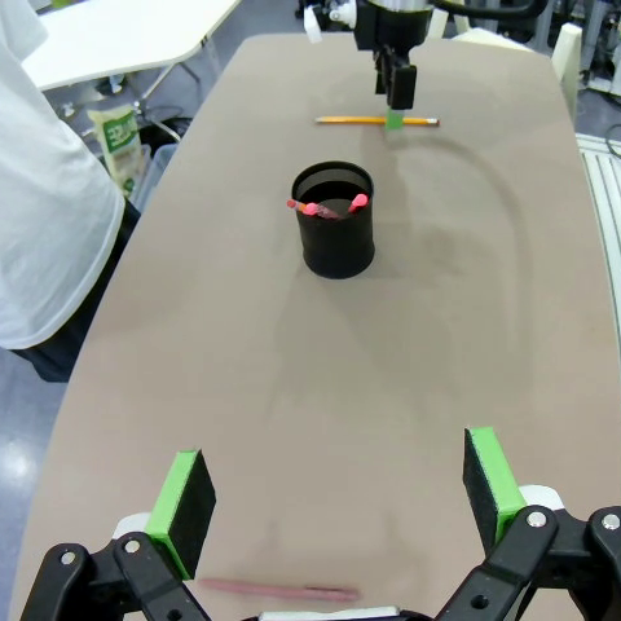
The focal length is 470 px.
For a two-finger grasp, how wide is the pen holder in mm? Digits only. 73
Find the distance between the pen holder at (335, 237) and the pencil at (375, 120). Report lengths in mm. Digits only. 293
